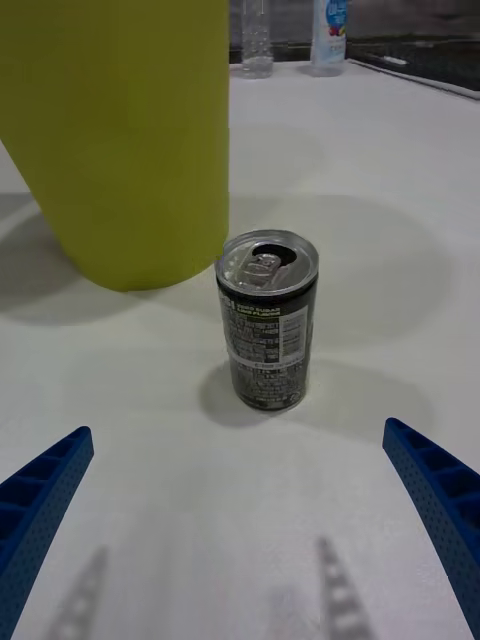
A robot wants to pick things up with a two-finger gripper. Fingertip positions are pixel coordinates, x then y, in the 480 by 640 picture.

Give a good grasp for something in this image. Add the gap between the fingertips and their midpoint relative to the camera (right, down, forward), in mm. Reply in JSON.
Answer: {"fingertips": [[202, 305], [336, 300]], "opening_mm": 73, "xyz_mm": [18, -11, 216]}

